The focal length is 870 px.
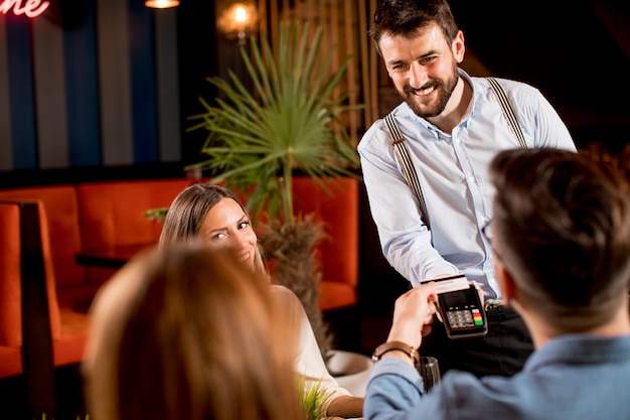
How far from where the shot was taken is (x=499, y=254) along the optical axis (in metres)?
1.13

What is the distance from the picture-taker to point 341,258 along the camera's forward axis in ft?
16.1

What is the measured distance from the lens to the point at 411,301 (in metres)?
1.45

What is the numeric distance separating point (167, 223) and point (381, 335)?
336cm

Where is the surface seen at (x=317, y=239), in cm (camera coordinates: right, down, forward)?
(1, 14, 410)

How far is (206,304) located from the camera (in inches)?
35.1

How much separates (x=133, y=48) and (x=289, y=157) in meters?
2.29

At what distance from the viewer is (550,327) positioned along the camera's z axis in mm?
1080

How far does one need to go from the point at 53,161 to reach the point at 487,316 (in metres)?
4.01

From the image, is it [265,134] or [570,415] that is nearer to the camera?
[570,415]

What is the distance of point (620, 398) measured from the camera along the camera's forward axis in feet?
3.34

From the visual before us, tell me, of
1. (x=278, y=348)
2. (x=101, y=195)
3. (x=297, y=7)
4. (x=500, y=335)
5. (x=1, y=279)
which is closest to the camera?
(x=278, y=348)

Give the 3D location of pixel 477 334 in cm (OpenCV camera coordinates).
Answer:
(31, 24, 167)

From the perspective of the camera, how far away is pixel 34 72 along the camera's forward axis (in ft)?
17.7

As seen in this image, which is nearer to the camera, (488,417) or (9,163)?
(488,417)

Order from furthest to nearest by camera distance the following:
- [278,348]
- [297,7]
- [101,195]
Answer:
[297,7] > [101,195] > [278,348]

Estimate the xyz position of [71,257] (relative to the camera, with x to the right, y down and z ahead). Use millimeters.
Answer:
(-1396, 272, 4980)

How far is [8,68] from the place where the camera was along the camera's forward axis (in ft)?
17.3

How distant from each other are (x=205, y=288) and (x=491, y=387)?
0.39 metres

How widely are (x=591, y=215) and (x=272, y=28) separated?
5219 mm

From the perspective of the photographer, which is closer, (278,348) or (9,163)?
(278,348)

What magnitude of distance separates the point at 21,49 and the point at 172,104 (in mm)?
1096

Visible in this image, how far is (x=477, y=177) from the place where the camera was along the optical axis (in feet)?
7.13
